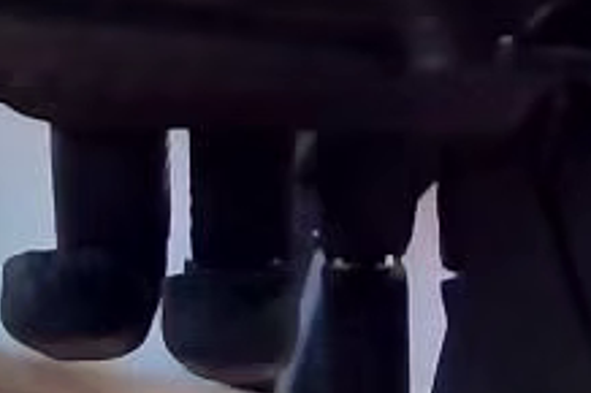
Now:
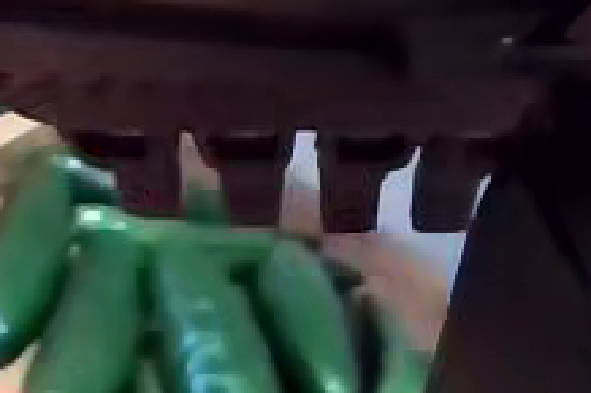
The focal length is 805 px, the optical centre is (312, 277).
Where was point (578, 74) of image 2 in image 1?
on the gripper
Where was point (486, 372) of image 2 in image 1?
on the gripper
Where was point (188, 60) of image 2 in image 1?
on the gripper
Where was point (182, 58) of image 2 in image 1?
on the gripper
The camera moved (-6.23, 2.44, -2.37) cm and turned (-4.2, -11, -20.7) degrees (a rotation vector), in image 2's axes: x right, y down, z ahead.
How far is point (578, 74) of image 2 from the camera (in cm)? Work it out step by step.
In image 1: it moves with the camera, so can't triangulate
Depth ≈ 6.0 cm
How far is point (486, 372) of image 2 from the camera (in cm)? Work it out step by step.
In image 1: it moves with the camera, so can't triangulate
Depth ≈ 6.5 cm
